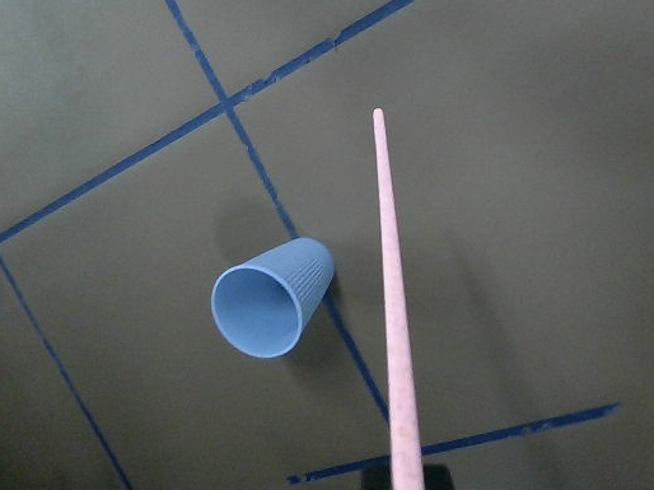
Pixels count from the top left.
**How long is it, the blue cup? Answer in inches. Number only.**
4.4

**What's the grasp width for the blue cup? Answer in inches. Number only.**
3.1

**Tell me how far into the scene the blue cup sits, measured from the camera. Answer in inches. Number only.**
21.6

